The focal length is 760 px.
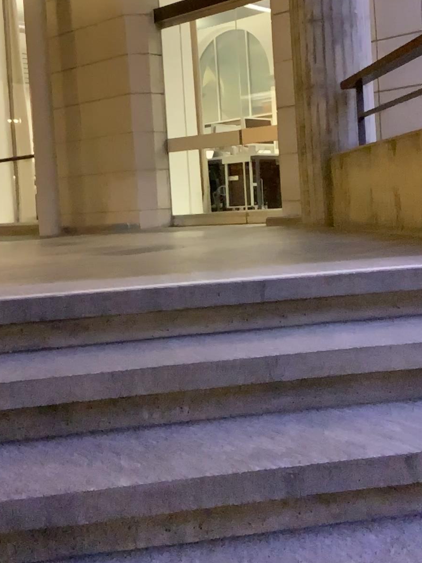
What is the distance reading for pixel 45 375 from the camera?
6.15 feet

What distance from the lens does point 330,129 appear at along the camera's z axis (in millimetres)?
4821

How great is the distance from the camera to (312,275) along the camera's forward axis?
7.38 ft

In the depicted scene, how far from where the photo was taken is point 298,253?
272cm

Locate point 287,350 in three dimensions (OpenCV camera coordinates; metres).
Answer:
(0.19, 0.17, 1.92)

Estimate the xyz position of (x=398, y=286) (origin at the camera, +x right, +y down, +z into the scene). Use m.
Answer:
(0.56, 0.01, 2.28)

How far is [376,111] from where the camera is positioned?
14.2ft

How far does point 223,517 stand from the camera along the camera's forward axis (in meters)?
1.63

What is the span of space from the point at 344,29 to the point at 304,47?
0.28 meters

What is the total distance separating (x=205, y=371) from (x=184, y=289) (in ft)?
1.22

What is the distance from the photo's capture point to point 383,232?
12.6 ft

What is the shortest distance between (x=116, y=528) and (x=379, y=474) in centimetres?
55

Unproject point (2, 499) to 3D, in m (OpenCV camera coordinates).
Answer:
(-0.40, 0.42, 1.54)

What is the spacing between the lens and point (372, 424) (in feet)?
5.75

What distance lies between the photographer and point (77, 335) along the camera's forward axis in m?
2.12
